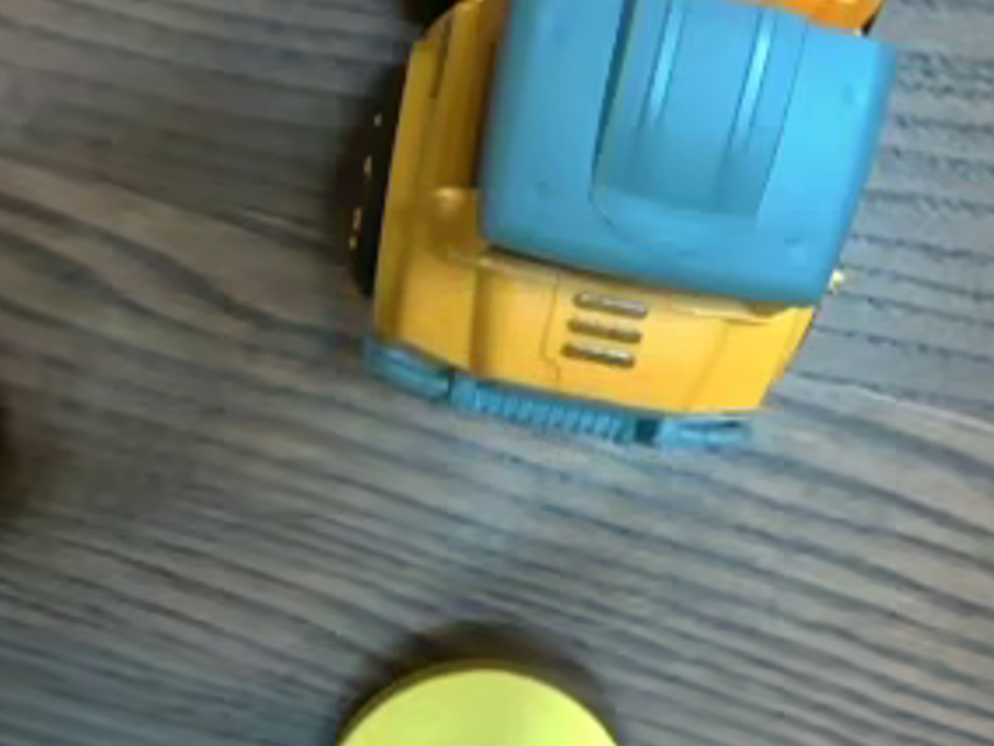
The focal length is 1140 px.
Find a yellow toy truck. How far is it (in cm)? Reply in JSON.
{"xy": [645, 85], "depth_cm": 11.1}
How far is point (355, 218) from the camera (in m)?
0.18
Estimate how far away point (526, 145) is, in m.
0.11
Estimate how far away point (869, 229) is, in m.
0.18
